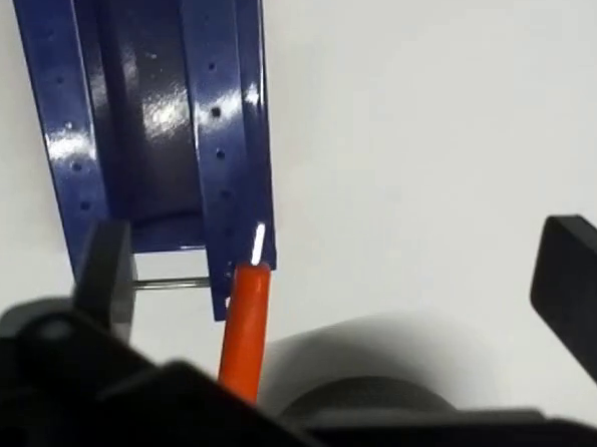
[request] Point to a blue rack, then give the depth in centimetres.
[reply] (x=144, y=95), 40 cm
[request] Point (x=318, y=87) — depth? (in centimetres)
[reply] about 44 cm
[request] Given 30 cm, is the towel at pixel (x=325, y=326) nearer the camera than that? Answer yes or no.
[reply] not in this picture
